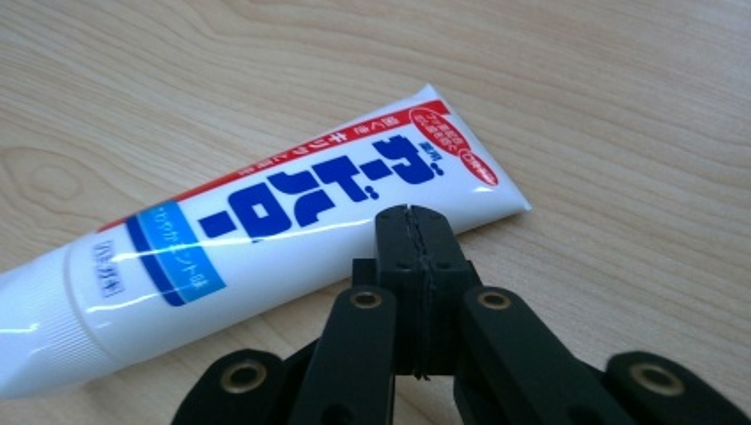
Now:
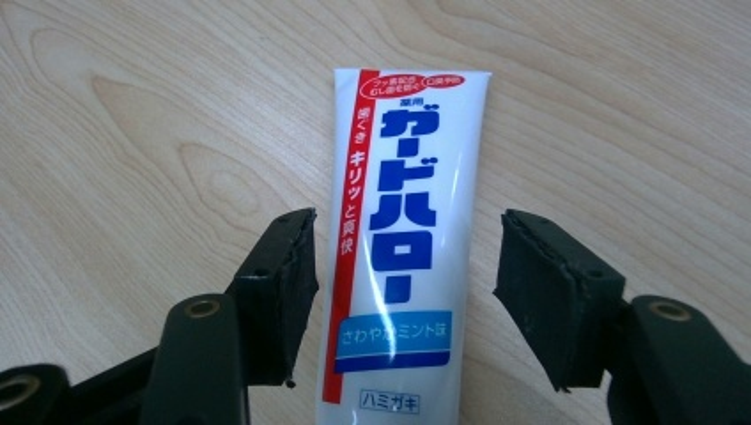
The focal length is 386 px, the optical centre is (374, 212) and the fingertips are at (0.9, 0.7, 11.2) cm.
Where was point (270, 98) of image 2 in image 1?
[94, 97]
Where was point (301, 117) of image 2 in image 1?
[124, 107]
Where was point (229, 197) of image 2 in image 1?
[50, 187]
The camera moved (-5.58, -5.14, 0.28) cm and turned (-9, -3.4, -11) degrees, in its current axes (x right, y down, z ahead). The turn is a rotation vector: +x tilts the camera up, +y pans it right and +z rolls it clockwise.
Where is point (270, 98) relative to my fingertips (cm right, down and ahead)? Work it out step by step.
In image 1: (94, 97)
Lens distortion: small
Corrected for the turn = (94, 97) rotated by (9, 3.4, 11) degrees = (142, -19)
Parallax in x = 142 - 270 = -128 px
Pixels from centre = 142 - 374 = -232 px
Depth = (focal length * move right - pixels from centre * move ahead) / parallax = (386 * (-5.58) - (-232) * 0.28) / (-128) = (-2153.88 - (-64.96)) / (-128) = -2088.92 / (-128) = 16.3 cm
Right of the camera = (x - centre x) * depth / focal length = (270 - 374) * 16.3 / 386 = -4.4 cm
Down from the camera = (y - centre y) * depth / focal length = (98 - 212) * 16.3 / 386 = -4.8 cm
From the fingertips = (right, down, depth) - fingertips = (-4.4, -4.8, 16.3) - (0.9, 0.7, 11.2) = (-5.3, -5.5, 5.1) cm
Is that point where the fingertips would close? no
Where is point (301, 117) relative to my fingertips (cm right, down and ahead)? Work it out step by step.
In image 1: (124, 107)
Lens distortion: small
Corrected for the turn = (124, 107) rotated by (9, 3.4, 11) degrees = (171, -3)
Parallax in x = 171 - 301 = -130 px
Pixels from centre = 171 - 374 = -203 px
Depth = (focal length * move right - pixels from centre * move ahead) / parallax = (386 * (-5.58) - (-203) * 0.28) / (-130) = (-2153.88 - (-56.84)) / (-130) = -2097.04 / (-130) = 16.1 cm
Right of the camera = (x - centre x) * depth / focal length = (301 - 374) * 16.1 / 386 = -3.0 cm
Down from the camera = (y - centre y) * depth / focal length = (117 - 212) * 16.1 / 386 = -4.0 cm
From the fingertips = (right, down, depth) - fingertips = (-3.0, -4.0, 16.1) - (0.9, 0.7, 11.2) = (-3.9, -4.7, 4.9) cm
Is that point where the fingertips would close? no
